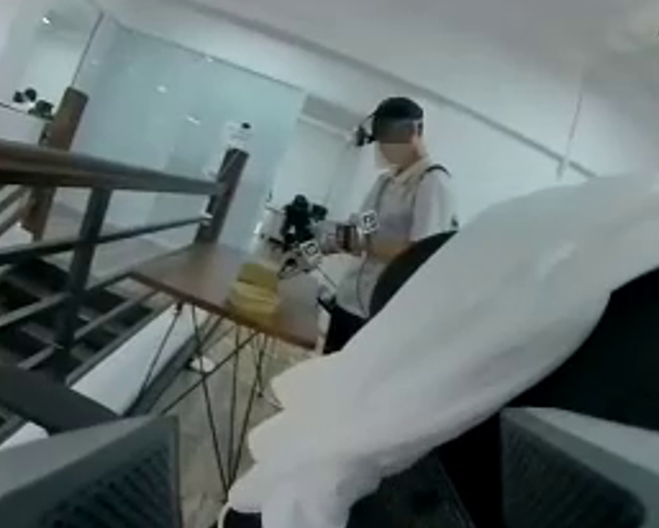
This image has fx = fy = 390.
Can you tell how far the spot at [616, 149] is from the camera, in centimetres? 262.7 centimetres
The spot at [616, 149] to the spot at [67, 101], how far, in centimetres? 425.4 centimetres
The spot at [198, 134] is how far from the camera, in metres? 4.131 metres
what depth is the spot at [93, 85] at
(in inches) 154.5 inches
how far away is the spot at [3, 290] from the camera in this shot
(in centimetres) 217.7 centimetres
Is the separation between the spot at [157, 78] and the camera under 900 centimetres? Yes
